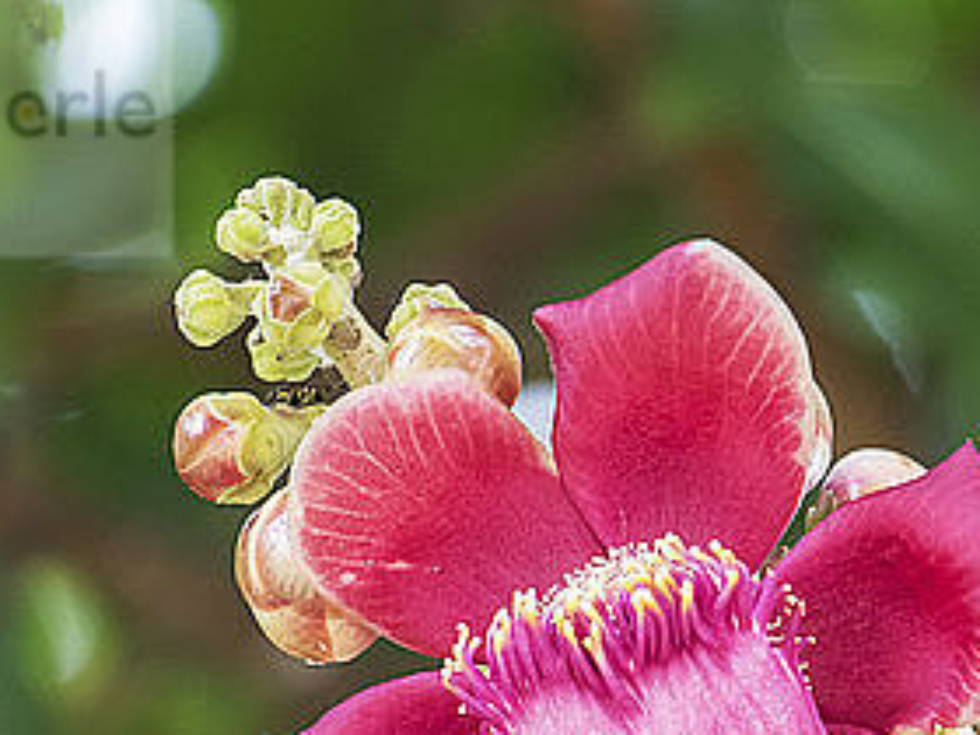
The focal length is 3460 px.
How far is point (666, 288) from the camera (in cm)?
42.0
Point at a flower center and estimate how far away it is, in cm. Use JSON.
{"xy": [652, 715], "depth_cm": 40.3}
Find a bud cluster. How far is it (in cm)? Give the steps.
Pixel: (316, 372)
Edge pixels: (274, 642), (330, 201)
Size in pixels = sqrt((330 - 274)^2 + (642 - 201)^2) = 445 px
Real size: about 5.3 cm
Distance from the camera = focal length * real size / size in pixels = 3460 * 5.3 / 445 = 41.2 cm
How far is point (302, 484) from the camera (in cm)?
40.7
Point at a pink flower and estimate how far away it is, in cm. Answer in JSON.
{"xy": [645, 698], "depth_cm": 40.4}
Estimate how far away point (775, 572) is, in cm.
41.8
